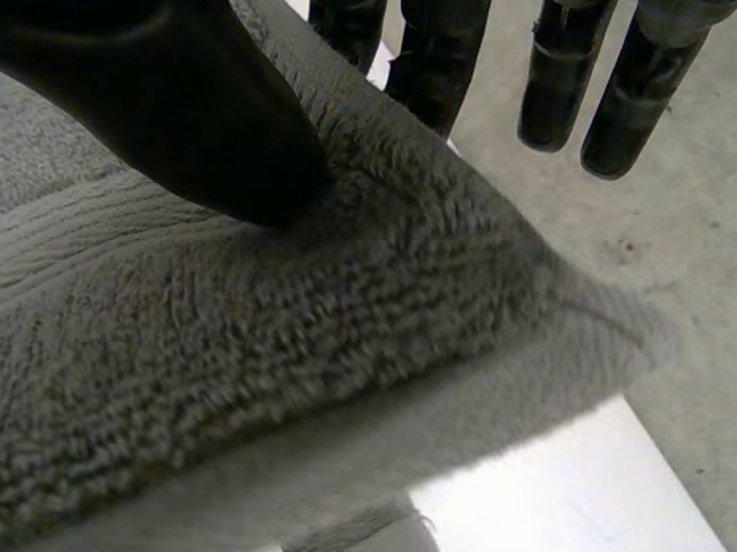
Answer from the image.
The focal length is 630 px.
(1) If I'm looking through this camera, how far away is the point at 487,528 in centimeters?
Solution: about 39.1 cm
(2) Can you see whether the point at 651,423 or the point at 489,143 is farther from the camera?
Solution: the point at 489,143
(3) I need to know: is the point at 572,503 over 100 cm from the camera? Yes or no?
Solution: no
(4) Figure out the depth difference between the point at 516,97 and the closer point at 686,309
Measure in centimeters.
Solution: about 9.3 cm
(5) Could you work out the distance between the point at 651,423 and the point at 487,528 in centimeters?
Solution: about 22.0 cm
